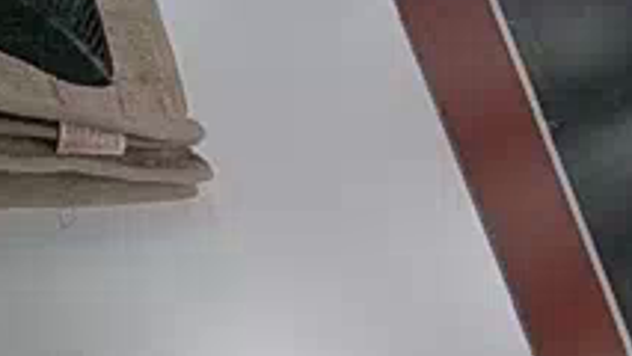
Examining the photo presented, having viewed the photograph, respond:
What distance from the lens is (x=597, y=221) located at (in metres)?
3.114

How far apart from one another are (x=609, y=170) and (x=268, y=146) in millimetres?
3589

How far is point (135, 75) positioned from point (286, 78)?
0.126 meters

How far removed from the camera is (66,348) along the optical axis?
0.251 meters

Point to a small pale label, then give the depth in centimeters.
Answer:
[90, 140], 26.1 centimeters

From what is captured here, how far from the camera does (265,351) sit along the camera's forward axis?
1.039ft

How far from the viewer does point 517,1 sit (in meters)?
3.278

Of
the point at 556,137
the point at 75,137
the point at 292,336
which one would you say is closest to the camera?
the point at 75,137

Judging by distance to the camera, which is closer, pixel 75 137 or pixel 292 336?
pixel 75 137

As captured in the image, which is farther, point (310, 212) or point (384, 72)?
point (384, 72)

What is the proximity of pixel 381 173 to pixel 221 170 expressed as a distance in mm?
136

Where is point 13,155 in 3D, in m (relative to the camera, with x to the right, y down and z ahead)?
(-0.108, -0.007, 0.239)

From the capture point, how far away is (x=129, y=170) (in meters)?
0.276

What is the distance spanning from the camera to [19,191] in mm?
249

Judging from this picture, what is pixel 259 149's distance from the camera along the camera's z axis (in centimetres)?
36.6

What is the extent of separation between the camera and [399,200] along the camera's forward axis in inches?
17.36

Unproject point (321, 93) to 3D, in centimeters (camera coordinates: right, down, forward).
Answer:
(0.5, -5.4, 42.4)

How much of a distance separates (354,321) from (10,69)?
219 mm
